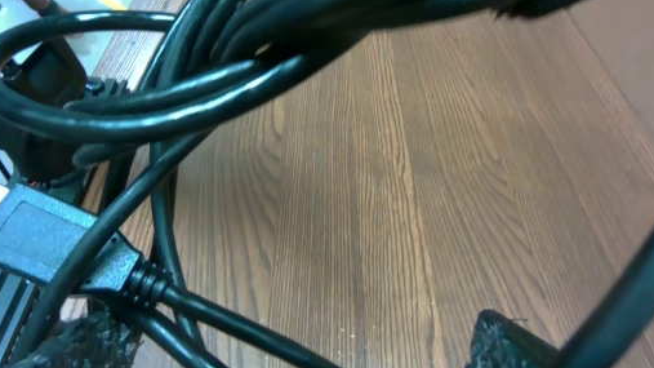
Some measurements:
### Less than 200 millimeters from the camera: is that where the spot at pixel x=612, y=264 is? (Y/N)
N.

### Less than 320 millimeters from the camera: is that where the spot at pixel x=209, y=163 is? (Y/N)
N.

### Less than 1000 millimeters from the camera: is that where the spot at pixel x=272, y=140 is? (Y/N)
Y.

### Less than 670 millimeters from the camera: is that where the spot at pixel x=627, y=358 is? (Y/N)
Y.

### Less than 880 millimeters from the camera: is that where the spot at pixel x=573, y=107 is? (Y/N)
Y.

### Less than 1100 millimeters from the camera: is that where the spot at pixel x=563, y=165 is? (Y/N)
Y.

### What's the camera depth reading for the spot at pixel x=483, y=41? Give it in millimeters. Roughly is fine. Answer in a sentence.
The range from the camera to the spot at pixel x=483, y=41 is 732 millimeters.

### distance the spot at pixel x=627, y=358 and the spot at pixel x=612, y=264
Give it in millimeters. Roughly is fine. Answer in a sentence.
The direct distance between the spot at pixel x=627, y=358 and the spot at pixel x=612, y=264 works out to 105 millimeters.

